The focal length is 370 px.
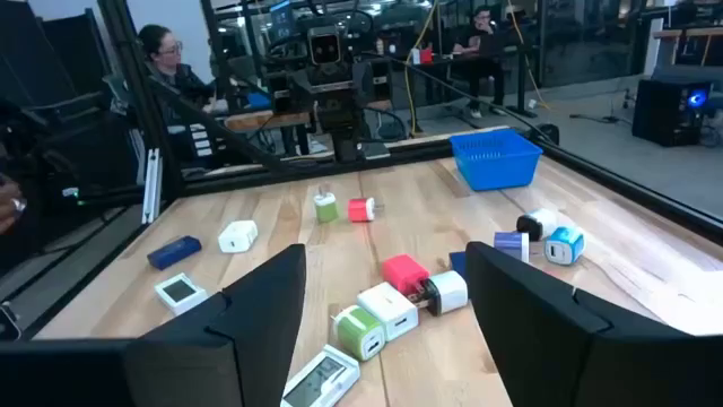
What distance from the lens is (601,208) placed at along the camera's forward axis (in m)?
0.478

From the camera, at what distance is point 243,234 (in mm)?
502

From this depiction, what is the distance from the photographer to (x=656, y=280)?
13.54 inches

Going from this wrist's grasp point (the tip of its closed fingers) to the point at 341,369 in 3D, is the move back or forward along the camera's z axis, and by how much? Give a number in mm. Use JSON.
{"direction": "forward", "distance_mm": 176}

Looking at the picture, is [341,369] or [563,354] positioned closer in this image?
[563,354]

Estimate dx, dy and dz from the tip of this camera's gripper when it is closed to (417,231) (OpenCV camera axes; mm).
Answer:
(67, 23, 383)

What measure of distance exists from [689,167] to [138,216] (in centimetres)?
316.5

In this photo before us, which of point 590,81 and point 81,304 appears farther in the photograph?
point 590,81

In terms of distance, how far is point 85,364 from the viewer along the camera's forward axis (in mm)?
34

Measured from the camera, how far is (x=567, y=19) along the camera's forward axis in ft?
14.481

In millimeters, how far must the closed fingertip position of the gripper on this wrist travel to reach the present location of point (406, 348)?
231

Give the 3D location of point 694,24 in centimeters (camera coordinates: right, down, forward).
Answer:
(269.4, -141.4, 292.5)

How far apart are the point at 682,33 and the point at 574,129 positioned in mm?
1038

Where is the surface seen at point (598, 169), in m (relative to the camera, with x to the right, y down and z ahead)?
(0.364, -0.048, 0.554)

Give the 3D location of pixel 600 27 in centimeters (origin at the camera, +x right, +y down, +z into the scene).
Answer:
(293.4, -210.0, 441.4)

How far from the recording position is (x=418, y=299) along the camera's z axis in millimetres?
338

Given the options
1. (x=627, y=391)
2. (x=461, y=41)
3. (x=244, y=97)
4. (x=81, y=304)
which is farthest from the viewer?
(x=461, y=41)

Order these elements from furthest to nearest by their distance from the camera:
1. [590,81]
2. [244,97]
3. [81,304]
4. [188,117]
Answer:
[590,81], [244,97], [188,117], [81,304]

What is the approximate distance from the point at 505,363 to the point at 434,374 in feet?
0.741

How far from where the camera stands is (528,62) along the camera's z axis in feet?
15.028

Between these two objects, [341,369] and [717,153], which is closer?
[341,369]

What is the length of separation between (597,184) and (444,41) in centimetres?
422.3

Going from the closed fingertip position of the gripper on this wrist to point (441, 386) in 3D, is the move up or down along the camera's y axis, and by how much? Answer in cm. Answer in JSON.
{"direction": "down", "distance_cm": 12.2}

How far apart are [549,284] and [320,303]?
0.331 metres

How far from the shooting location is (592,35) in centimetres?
445.3

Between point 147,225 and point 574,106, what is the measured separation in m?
4.771

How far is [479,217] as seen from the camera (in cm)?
50.2
